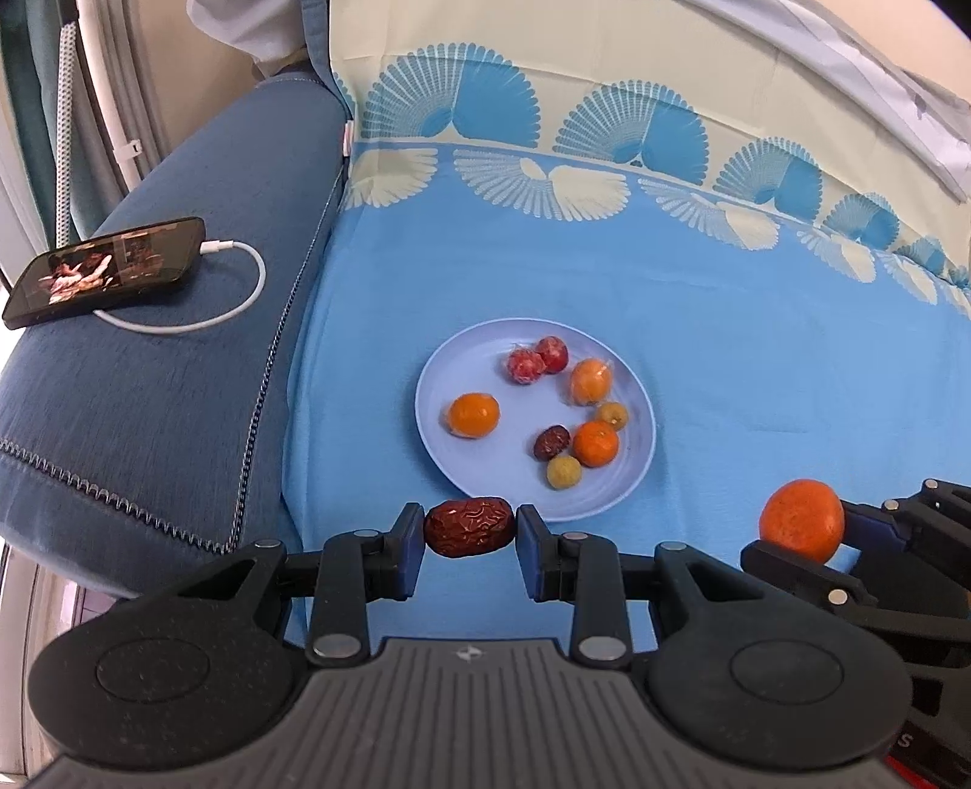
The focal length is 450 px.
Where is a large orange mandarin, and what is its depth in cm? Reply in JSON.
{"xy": [801, 519], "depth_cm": 13.1}
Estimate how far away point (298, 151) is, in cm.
40.7
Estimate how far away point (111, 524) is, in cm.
16.2
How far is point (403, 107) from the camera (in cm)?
53.2
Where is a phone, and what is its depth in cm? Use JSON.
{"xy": [104, 270], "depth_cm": 20.8}
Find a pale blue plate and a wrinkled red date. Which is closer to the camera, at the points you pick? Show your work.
Pale blue plate: at (449, 371), depth ≈ 38.0 cm
Wrinkled red date: at (469, 525), depth ≈ 13.8 cm
Compare the depths: 13.8 < 38.0
Answer: wrinkled red date
